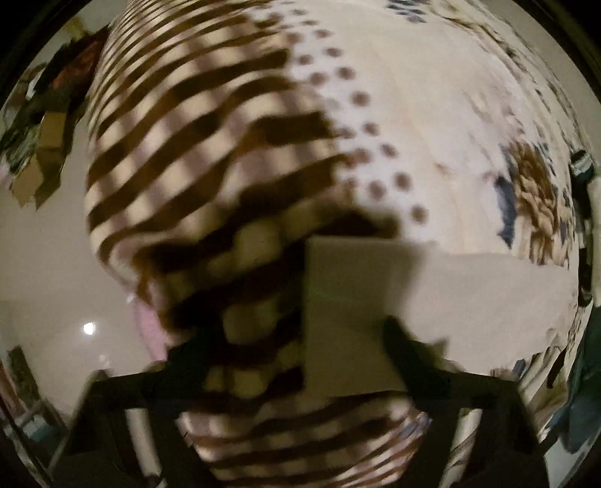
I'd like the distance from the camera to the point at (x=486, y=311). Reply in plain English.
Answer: Roughly 4.1 in from the viewpoint.
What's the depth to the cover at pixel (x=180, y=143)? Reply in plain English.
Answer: It's about 3.2 in away.
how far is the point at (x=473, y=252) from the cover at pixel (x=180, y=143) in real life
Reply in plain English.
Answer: They're about 6.2 in apart.
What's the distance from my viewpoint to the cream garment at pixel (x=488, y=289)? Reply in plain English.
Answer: Somewhere near 4.1 in.
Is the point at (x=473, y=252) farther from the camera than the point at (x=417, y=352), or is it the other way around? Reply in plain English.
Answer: That would be the point at (x=473, y=252).
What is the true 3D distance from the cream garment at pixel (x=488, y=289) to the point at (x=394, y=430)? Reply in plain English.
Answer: It comes to 4.0 in.
